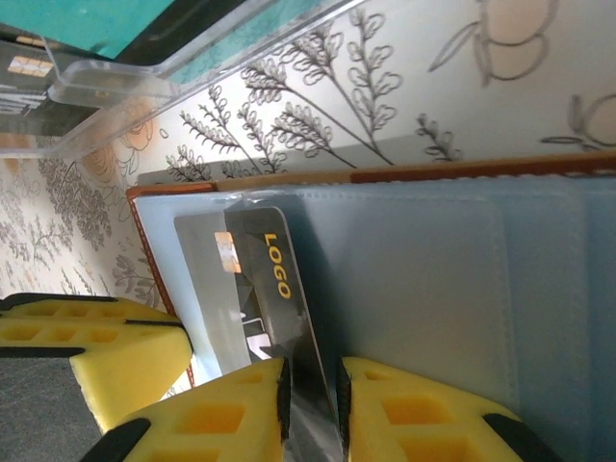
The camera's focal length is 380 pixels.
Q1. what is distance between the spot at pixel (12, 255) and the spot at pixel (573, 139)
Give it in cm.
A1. roughly 44.6cm

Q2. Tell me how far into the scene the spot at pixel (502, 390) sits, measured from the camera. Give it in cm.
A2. roughly 6.7cm

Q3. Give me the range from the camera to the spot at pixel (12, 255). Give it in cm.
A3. roughly 35.7cm

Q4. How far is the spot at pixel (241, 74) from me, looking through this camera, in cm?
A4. roughly 9.2cm

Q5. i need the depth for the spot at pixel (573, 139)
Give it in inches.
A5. roughly 2.1in

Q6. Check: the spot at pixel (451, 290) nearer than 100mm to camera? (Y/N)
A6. Y

